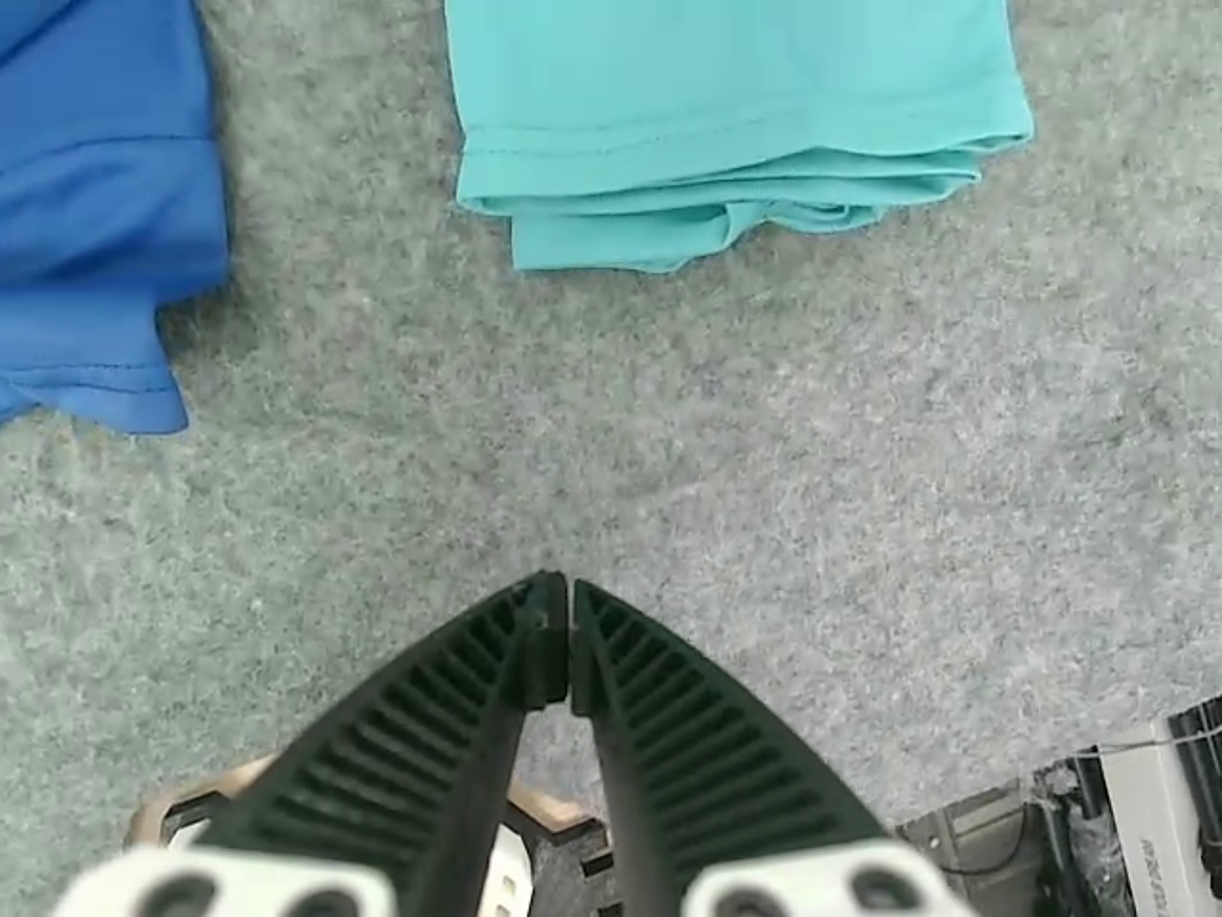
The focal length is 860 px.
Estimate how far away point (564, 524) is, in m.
0.251
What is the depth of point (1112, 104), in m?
0.263
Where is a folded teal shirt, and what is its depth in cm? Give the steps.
Location: (736, 115)
Endpoints: (464, 136), (1030, 136)
Span in the image = 1030 − 464 = 566 px
Actual span ≈ 14.7 cm
Distance = focal length × actual span ÷ span in the image = 860 × 14.7 ÷ 566 = 22.3 cm
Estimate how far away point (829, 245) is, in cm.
25.4
